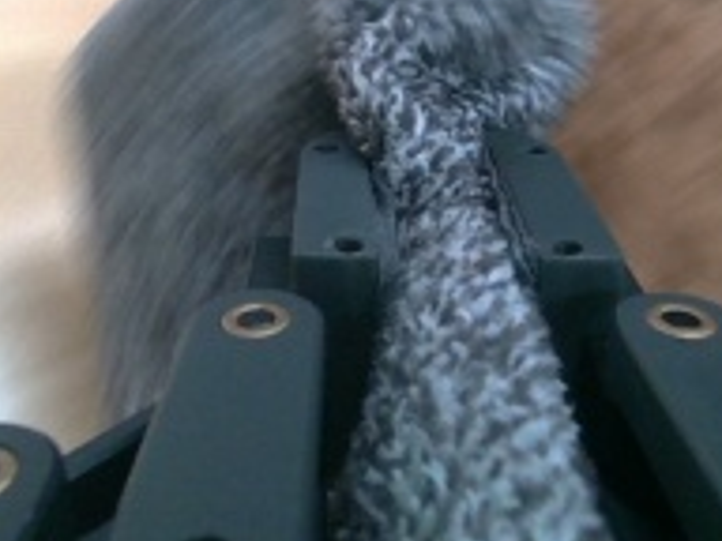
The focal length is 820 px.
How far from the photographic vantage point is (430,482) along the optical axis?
0.222ft

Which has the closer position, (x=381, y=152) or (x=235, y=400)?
(x=235, y=400)

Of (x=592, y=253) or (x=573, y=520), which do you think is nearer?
(x=573, y=520)

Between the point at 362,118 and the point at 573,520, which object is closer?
the point at 573,520

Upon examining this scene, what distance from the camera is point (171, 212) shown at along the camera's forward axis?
0.399 feet

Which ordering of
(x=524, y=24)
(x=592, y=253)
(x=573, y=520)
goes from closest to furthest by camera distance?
1. (x=573, y=520)
2. (x=592, y=253)
3. (x=524, y=24)

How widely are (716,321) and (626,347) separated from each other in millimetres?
10

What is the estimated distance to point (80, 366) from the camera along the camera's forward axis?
180 mm

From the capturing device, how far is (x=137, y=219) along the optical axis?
0.13 metres

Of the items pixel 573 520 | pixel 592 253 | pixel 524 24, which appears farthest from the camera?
pixel 524 24

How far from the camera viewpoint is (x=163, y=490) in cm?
5.7

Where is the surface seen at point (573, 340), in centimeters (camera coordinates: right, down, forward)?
(2.2, 0.7, 8.5)

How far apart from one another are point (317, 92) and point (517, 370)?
5.3 cm

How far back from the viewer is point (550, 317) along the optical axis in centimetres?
8.4

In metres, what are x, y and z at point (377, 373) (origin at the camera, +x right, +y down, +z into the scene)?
(0.002, 0.010, 0.081)

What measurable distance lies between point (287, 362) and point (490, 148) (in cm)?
4.7

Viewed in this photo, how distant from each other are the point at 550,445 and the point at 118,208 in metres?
0.09

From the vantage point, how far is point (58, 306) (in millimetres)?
183

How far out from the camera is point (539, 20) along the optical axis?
4.31 inches

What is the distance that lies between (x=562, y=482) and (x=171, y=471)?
3.0 cm

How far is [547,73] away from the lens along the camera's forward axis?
0.11 metres

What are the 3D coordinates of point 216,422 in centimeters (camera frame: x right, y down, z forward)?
(-1.1, 1.2, 6.3)

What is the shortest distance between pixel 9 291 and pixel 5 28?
0.08 metres
